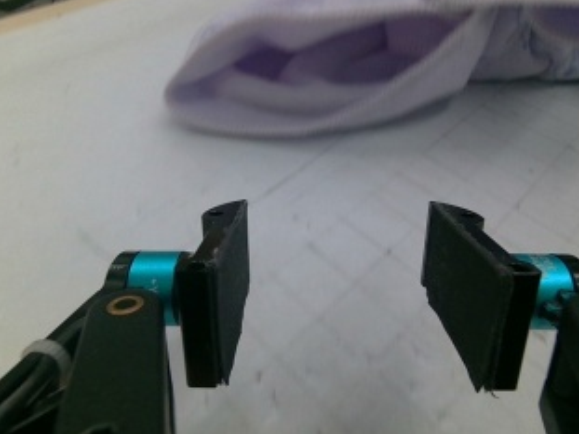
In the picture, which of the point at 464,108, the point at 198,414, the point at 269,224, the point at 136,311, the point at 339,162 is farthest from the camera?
the point at 464,108

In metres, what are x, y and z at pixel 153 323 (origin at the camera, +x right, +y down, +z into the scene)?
(-0.021, 0.017, 0.064)

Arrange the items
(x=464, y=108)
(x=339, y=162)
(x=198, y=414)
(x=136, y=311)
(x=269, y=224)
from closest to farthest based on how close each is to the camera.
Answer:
(x=136, y=311)
(x=198, y=414)
(x=269, y=224)
(x=339, y=162)
(x=464, y=108)

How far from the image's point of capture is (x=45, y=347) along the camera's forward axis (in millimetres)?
67

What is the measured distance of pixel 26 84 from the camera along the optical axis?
233 mm

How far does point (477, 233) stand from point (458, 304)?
1.5 centimetres

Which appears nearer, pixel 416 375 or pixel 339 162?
pixel 416 375

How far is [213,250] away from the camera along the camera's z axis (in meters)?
0.079

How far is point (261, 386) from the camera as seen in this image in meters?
0.127

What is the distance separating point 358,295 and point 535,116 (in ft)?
0.515

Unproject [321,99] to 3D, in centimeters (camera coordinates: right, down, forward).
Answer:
(1.6, -5.9, 20.2)

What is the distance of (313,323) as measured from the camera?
141mm

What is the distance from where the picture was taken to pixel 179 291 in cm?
7.3

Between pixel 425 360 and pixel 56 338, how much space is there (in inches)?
4.29

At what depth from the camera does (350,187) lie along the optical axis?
0.601 feet

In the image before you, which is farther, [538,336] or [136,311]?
[538,336]

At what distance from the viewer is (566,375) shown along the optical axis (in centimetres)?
6.6

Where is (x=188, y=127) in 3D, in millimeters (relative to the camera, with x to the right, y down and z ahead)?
(-52, -46, 209)

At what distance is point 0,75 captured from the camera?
0.238m

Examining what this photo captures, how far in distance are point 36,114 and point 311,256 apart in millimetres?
168

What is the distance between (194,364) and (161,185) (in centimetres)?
12.2

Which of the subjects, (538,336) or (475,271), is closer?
(475,271)

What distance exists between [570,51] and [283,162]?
17.8 centimetres
